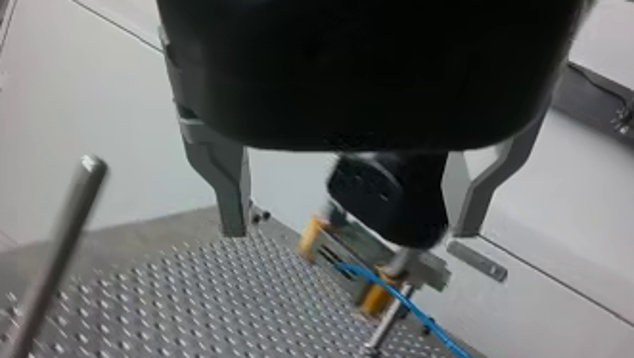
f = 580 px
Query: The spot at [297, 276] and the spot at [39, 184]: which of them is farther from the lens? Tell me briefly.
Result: That would be the spot at [39, 184].
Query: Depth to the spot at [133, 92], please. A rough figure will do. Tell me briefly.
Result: Maybe 1.4 m.
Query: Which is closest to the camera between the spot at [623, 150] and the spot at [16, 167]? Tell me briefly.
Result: The spot at [623, 150], I think.
